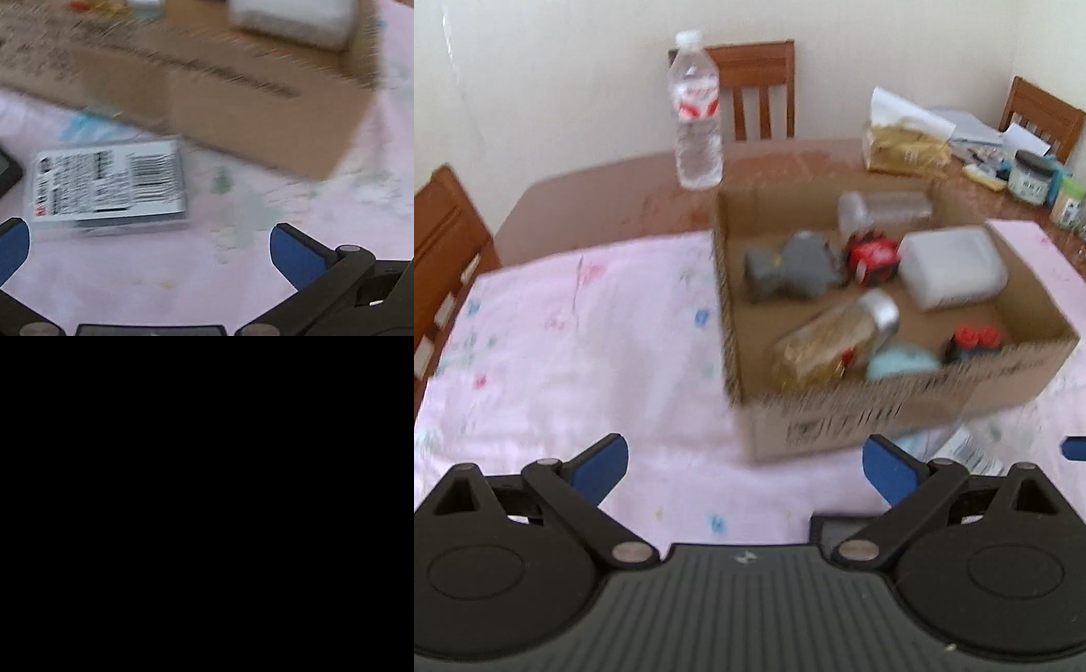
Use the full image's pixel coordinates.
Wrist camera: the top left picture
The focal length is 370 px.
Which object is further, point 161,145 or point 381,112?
point 381,112

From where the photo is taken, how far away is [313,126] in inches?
6.77

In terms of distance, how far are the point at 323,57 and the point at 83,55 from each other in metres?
0.16

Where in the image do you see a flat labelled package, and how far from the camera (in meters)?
(110, 187), 0.187 meters

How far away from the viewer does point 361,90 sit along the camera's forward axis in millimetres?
146

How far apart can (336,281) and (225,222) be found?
0.12 m

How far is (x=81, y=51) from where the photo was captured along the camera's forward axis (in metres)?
0.18

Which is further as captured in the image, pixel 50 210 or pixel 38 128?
pixel 38 128

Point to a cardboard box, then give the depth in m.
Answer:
(163, 79), 0.178 m

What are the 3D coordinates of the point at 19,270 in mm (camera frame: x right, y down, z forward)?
(-92, 54, 166)

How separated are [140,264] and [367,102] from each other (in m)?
0.13

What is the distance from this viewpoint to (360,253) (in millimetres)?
92

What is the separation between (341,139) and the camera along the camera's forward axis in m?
0.17

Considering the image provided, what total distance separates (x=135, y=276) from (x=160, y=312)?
2.2 cm

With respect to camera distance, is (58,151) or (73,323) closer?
(73,323)

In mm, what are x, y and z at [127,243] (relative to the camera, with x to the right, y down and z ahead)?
(-39, 38, 181)

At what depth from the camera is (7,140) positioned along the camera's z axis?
0.684ft

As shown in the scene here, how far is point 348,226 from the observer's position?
197 millimetres

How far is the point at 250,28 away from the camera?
24.9cm
